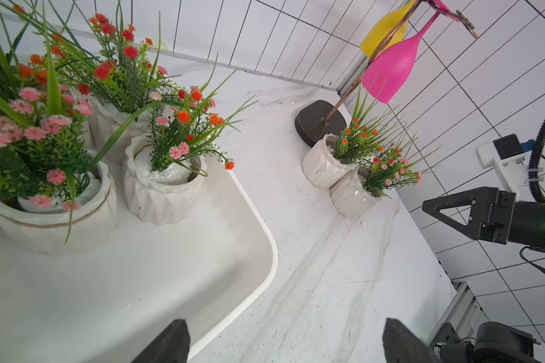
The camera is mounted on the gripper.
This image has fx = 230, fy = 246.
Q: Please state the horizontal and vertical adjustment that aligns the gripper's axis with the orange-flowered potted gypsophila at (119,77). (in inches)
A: left: 5.9 / up: 3.6
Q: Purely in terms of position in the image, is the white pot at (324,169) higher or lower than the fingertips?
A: higher
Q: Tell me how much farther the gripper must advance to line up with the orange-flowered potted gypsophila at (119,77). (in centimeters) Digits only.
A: 17.3
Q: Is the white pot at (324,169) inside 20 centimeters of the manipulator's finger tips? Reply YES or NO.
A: NO
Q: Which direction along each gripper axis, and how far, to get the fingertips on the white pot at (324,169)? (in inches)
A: right: 3.6 / down: 2.7 / forward: 15.2
